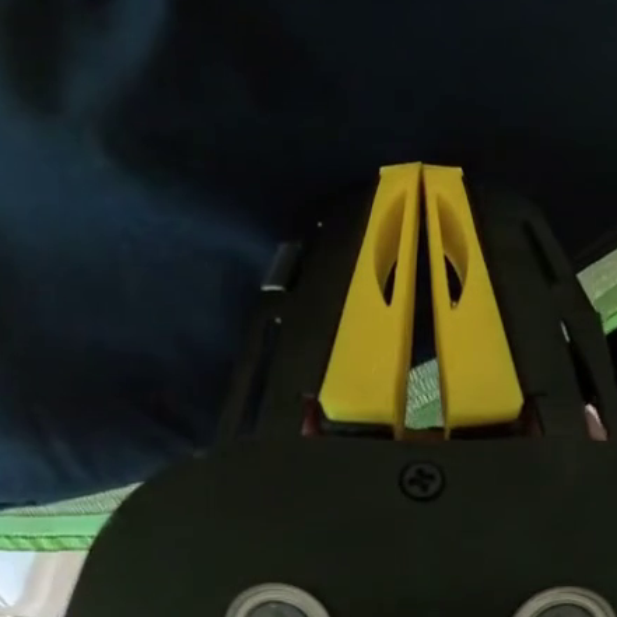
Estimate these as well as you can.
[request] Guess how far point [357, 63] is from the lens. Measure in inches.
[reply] 8.3
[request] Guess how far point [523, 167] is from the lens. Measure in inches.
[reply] 9.7
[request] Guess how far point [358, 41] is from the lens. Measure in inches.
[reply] 8.2
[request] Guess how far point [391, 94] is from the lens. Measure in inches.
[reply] 8.7
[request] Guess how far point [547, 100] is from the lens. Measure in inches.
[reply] 9.5
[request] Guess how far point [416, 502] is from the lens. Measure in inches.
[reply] 2.2
